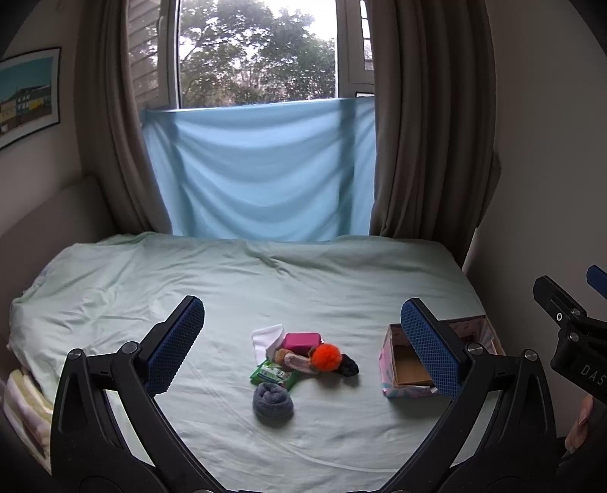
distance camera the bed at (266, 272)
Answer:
83.3 cm.
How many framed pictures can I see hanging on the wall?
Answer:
There is one framed picture, on the left wall.
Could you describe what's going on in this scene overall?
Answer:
This is a bedroom with a bed covered in a pale sheet, beneath a window with dark curtains and a light blue cloth hung across its lower part. A small pile of colourful items lies on the bed near an open box with a patterned outside. Black gripper arms with blue textured pads reach in from the bottom of the view.
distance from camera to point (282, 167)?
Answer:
105.1 cm.
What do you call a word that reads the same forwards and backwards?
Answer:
A palindrome
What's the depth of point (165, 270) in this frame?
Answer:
84.4 cm.
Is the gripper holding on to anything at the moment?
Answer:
No, the gripper's jaws are open and not holding anything.
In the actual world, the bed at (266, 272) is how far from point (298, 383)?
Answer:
43.7 cm.
